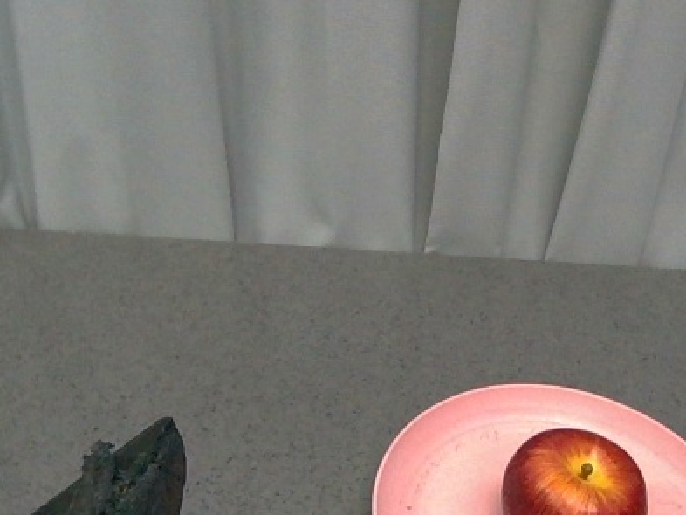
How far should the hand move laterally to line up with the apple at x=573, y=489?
Right 3.2 inches

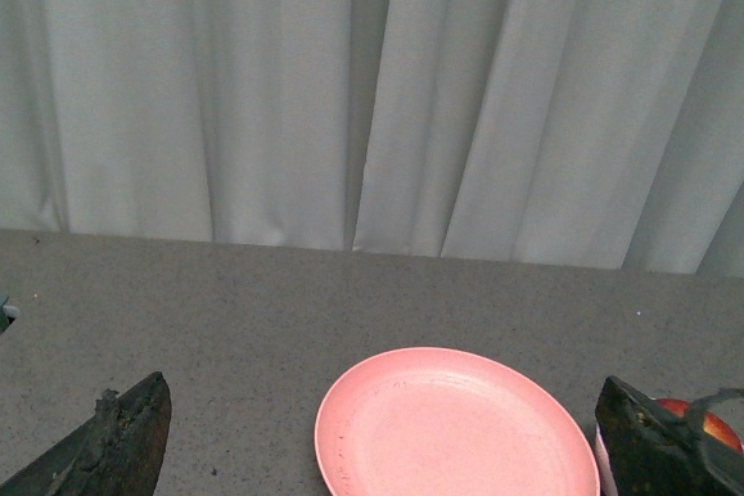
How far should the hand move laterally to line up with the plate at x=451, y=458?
Right 3.6 inches

